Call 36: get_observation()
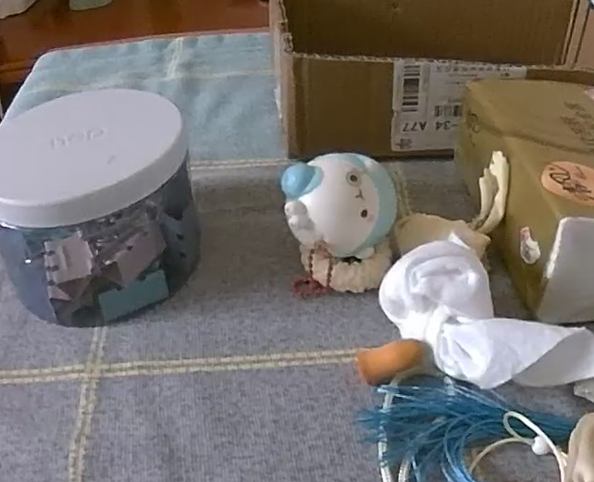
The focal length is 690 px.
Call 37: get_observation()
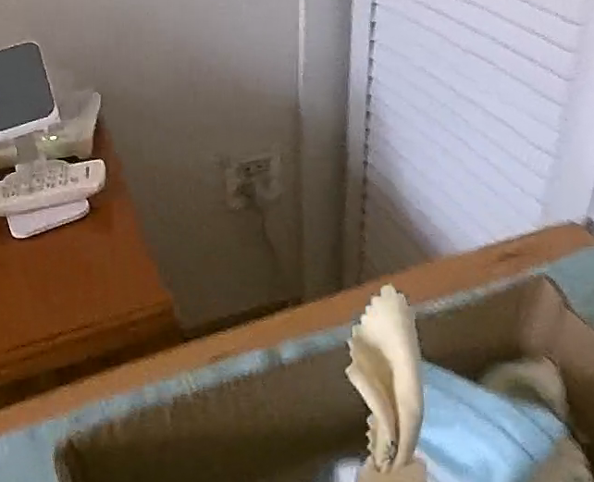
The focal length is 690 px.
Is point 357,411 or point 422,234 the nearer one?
point 357,411
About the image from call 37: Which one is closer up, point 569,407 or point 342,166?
point 569,407
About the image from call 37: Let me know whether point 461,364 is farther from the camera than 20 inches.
no
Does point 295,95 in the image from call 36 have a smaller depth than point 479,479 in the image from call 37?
no
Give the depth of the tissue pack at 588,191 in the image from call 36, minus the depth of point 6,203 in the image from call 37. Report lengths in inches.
-11.9 inches
